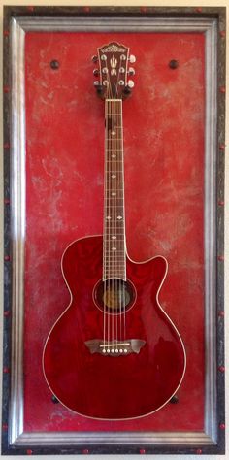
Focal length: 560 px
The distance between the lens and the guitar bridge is 1.5 metres.
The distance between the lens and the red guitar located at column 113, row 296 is 1.5 metres.
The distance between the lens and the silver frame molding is 1.6 metres.
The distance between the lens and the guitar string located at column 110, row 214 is 1.5 metres.
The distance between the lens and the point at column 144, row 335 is 1.5 metres.
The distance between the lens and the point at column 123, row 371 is 1.5 metres.
